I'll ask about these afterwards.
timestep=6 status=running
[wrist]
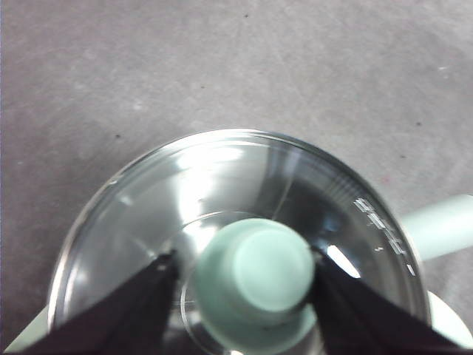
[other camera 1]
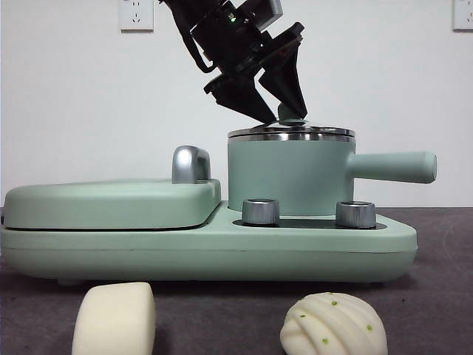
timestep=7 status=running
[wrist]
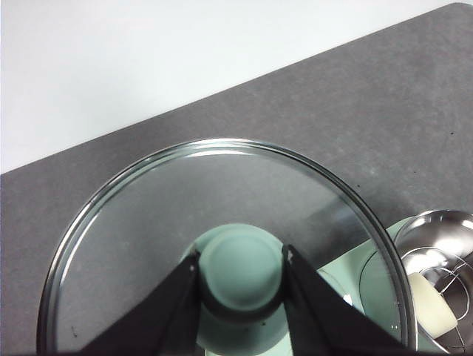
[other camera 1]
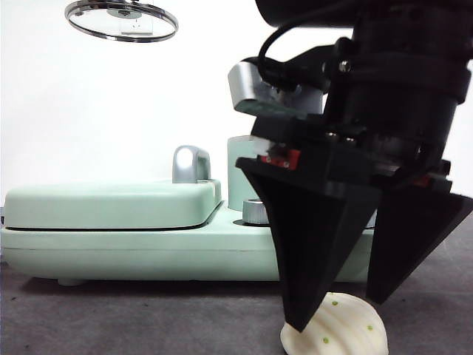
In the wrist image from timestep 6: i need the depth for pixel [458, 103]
The camera sees pixel [458, 103] at a depth of 40.0 centimeters.
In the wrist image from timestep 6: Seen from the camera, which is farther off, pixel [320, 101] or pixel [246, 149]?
Out of pixel [320, 101] and pixel [246, 149], the one further from the camera is pixel [320, 101].
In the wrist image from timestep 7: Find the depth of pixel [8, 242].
By my estimate, pixel [8, 242] is 47.6 centimeters from the camera.
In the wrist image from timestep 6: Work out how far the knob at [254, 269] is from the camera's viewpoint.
The distance from the camera to the knob at [254, 269] is 10.6 centimeters.
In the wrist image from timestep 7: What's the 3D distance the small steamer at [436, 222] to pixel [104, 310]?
A string stretched from the small steamer at [436, 222] to pixel [104, 310] would measure 41.5 centimeters.
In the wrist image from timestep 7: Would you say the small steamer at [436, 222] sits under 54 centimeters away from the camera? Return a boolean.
True
